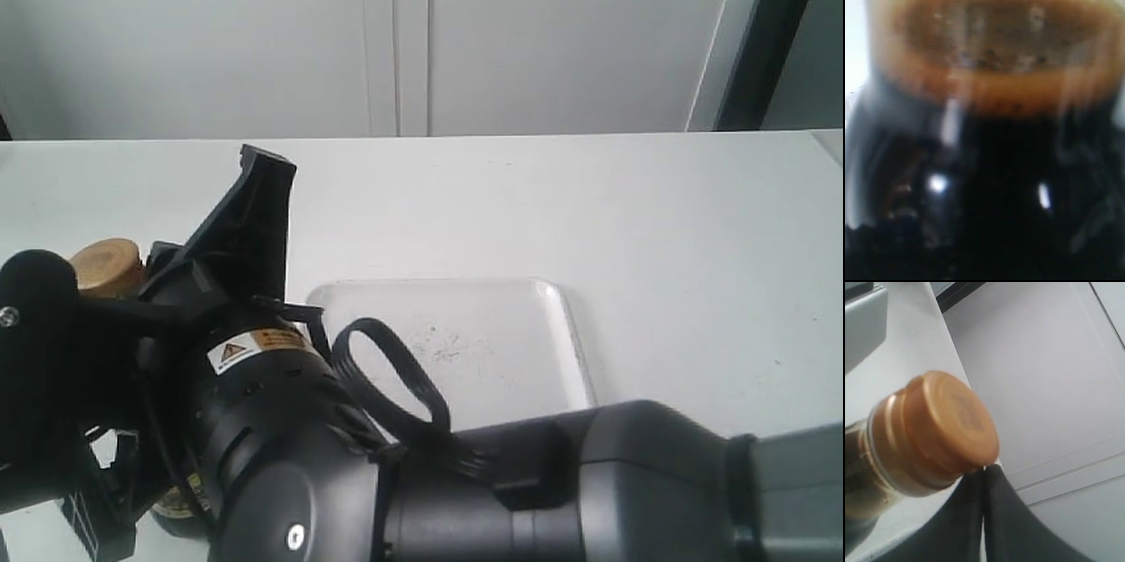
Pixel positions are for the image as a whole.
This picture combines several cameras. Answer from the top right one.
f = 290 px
- Is the point at (1112, 100) farther from the camera than the point at (1116, 139)? Return a boolean.
= True
- I need to know which of the point at (853, 21) and the point at (1093, 115) is farther from the camera.
= point at (853, 21)
- What margin of depth does the point at (861, 7) have over the point at (850, 154) in cm? Roughly is fine. Digits only.
= 23
- Tell me the distance between the camera and the point at (853, 27). Give it in cm. Roughly is fine. Digits only.
= 45
- Straight-line distance, the point at (850, 154) to the point at (853, 27) in cm? Roughly is fine. Digits only.
= 27
